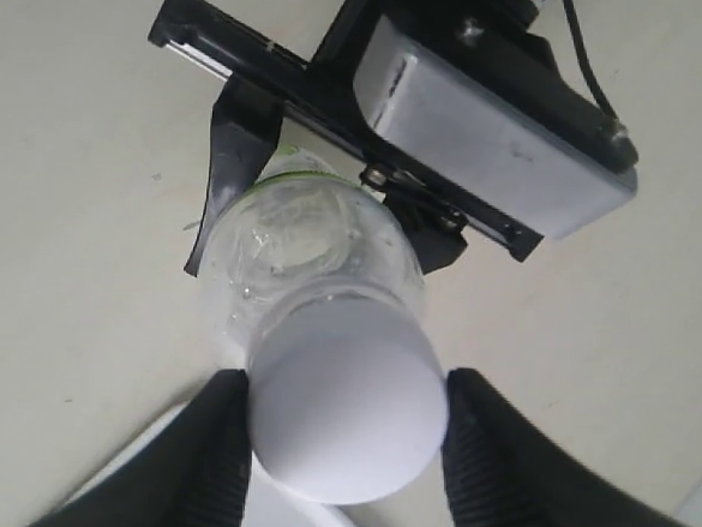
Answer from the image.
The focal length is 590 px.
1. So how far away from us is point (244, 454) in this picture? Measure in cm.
About 11.1 centimetres.
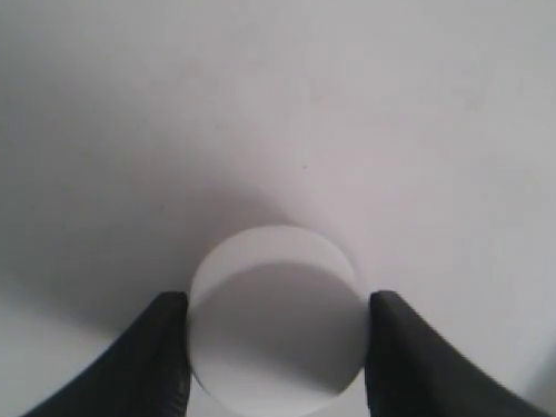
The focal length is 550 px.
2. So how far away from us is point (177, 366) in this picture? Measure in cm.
About 8.7 centimetres.
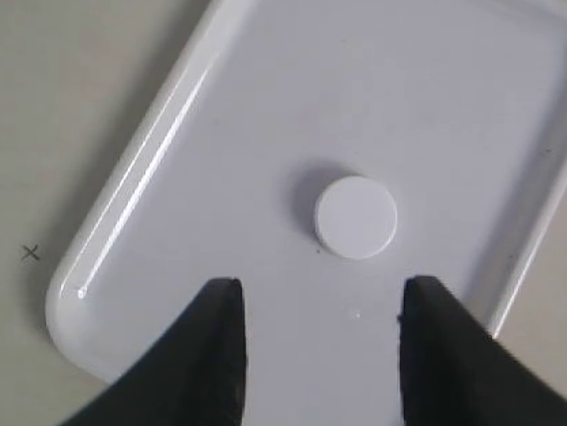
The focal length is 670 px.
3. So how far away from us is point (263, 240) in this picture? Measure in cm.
About 33.3 centimetres.
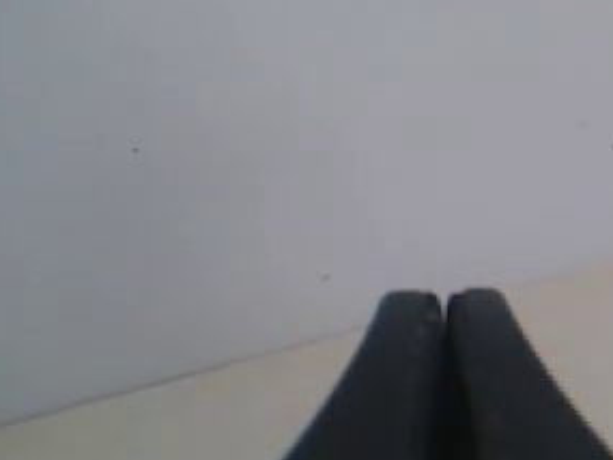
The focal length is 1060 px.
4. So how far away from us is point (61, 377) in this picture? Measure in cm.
About 77.2 centimetres.
